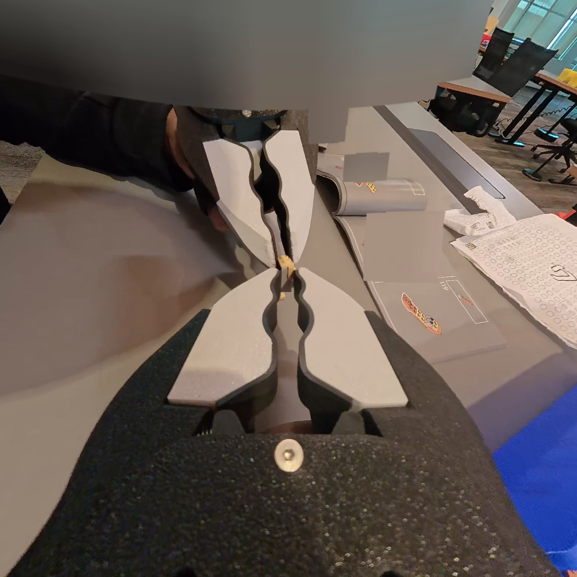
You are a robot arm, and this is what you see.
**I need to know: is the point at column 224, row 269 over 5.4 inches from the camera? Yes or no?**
yes

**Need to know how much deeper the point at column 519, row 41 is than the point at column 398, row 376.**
~144.2 inches

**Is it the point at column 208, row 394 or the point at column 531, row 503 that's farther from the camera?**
the point at column 531, row 503

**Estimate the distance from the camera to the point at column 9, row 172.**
~49.6 inches

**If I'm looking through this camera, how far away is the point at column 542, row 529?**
~3.2 inches

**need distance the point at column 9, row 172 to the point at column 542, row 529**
~80.9 inches

